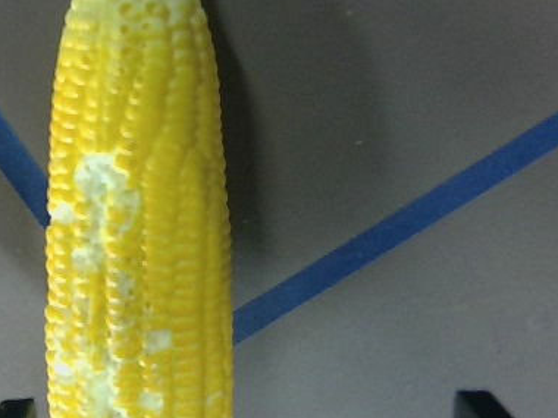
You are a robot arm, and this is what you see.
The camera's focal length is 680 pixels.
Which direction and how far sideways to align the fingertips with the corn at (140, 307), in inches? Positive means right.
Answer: -0.9
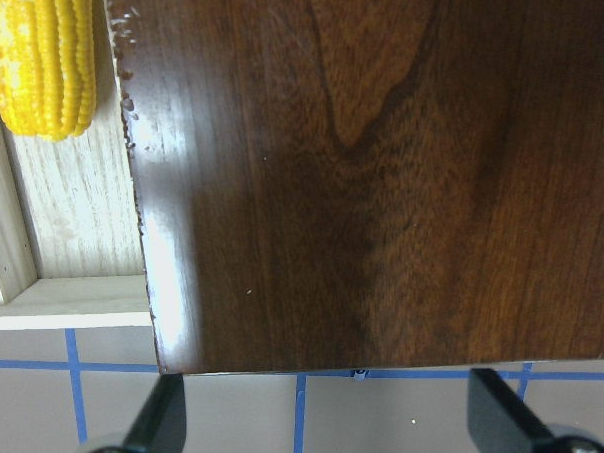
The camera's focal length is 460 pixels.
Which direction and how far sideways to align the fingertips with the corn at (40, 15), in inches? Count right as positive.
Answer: -5.4
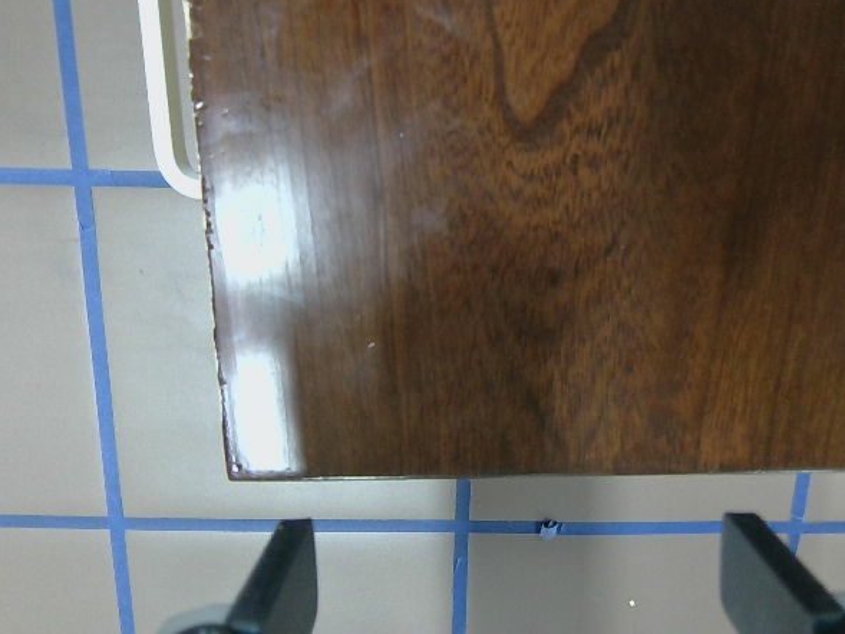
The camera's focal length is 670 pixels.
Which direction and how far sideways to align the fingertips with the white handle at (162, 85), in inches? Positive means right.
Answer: -5.0
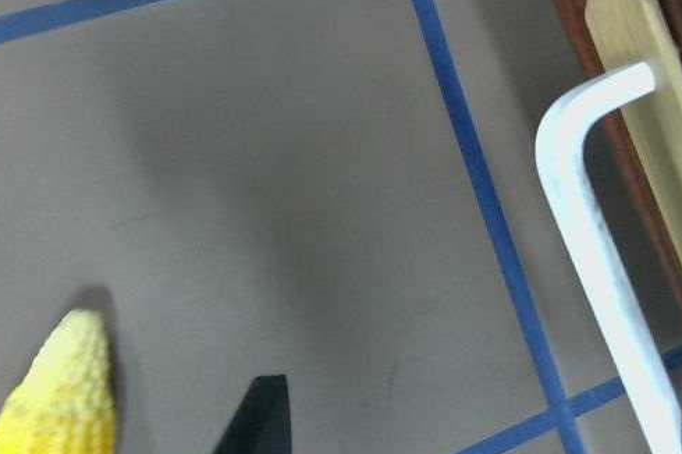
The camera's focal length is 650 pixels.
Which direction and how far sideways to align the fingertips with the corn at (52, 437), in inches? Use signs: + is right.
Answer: -5.8
